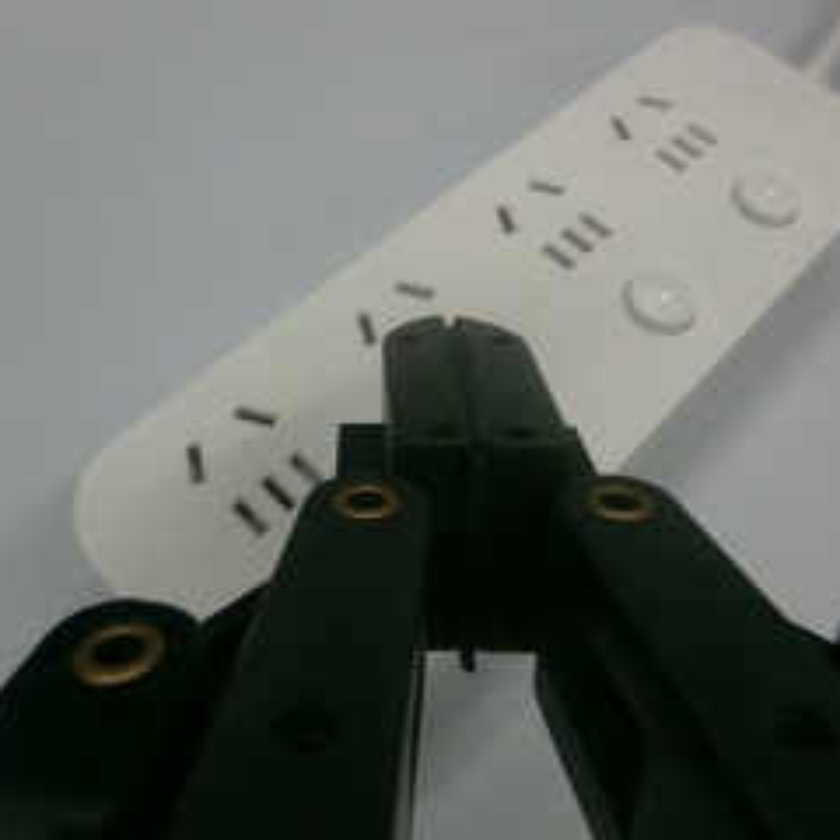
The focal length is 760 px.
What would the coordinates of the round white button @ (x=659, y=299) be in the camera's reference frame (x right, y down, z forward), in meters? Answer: (0.055, -0.025, 0.158)
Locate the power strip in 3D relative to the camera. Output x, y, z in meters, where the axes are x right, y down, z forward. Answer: (0.050, -0.040, 0.167)
